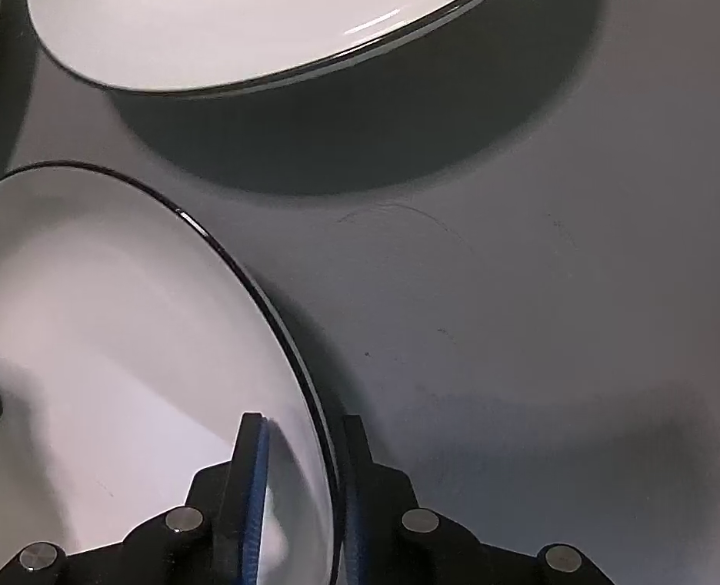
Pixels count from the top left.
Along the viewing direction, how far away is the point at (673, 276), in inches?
4.2 in.

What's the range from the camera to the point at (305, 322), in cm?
12.7 cm.

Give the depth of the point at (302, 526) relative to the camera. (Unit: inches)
4.4 in.

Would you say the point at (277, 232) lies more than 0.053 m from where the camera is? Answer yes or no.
Yes.

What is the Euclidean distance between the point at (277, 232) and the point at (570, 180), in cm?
7.9 cm.

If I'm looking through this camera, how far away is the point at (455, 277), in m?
0.118 m.

